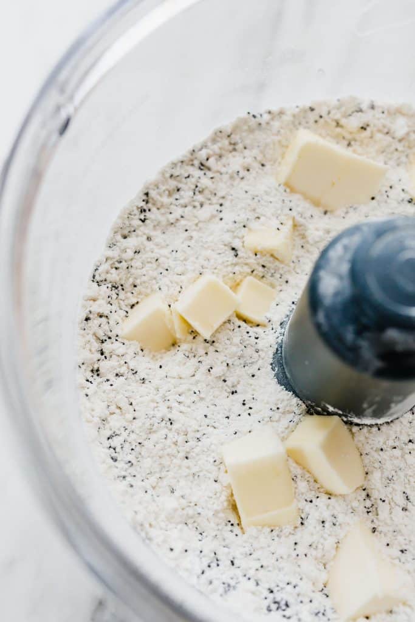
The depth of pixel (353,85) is 33.4 cm.
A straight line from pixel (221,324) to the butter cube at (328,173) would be 5.3 cm long.
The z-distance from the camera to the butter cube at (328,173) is 31.2 cm.
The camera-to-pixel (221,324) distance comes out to 30.4 cm.
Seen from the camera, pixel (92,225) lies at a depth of 30.6 cm.
